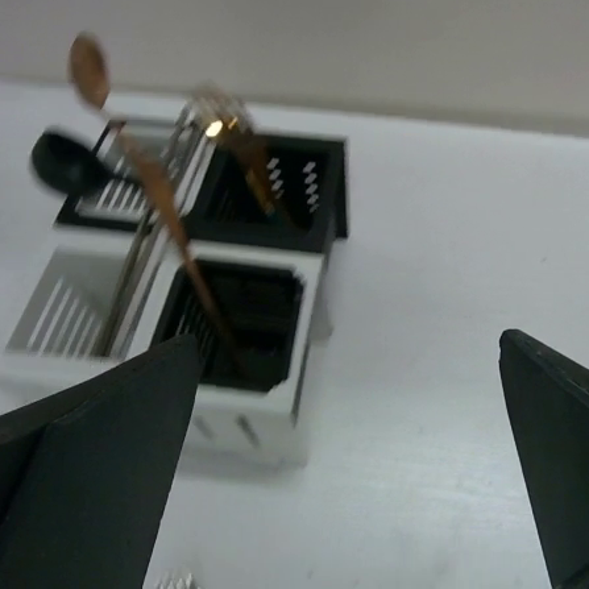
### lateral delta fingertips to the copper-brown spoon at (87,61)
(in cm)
19.7cm left

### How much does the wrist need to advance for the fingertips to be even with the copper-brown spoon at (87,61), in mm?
282mm

